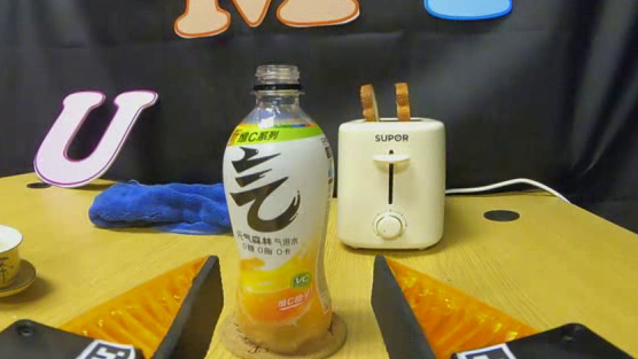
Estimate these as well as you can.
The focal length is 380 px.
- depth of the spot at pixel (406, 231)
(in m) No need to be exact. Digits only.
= 0.39
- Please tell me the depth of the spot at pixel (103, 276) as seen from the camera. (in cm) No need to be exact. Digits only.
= 32
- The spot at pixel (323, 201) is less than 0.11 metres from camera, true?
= No.
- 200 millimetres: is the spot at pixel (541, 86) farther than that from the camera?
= Yes.
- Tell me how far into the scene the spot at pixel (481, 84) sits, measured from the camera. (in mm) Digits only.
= 541
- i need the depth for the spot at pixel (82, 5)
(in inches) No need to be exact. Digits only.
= 29
